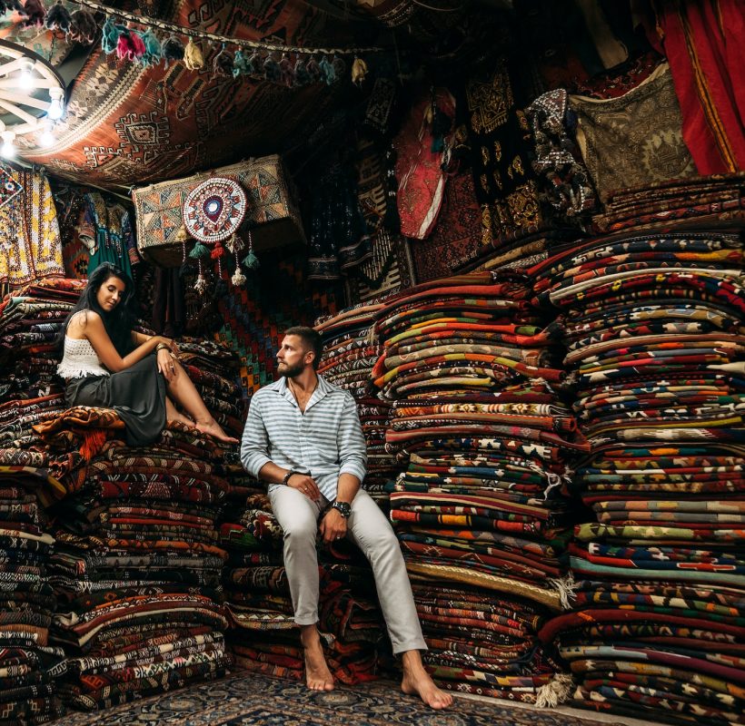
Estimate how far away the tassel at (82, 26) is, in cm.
282.6
